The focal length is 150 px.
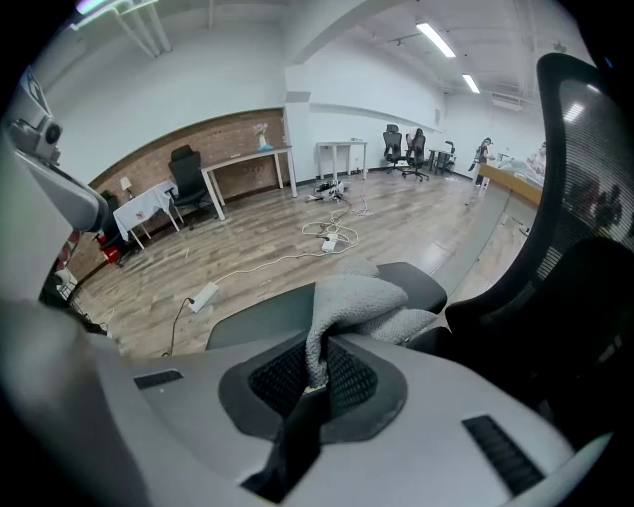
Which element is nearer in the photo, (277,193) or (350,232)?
(350,232)

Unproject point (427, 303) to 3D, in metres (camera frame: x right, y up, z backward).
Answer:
(0.114, -0.051, -0.130)

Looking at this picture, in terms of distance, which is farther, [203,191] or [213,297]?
[203,191]

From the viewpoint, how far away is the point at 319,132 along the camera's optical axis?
7.800 ft

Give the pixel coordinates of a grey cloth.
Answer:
(351, 304)

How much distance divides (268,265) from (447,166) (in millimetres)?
5752

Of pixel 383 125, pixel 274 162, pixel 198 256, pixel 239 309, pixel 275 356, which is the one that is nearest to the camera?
pixel 275 356

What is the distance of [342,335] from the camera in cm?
9.3

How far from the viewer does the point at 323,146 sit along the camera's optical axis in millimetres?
2559

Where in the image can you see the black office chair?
(587, 208)

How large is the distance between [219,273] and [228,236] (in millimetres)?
578

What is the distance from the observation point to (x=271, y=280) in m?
1.002

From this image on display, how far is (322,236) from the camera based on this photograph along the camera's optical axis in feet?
4.446

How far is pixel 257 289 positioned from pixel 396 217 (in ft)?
5.091

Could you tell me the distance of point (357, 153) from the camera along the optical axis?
3.016 meters

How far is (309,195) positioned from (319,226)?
926mm

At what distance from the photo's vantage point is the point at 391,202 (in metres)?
1.878

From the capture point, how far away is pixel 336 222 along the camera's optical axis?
1527mm

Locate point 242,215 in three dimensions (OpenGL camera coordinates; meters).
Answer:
(-1.003, 0.514, -1.894)
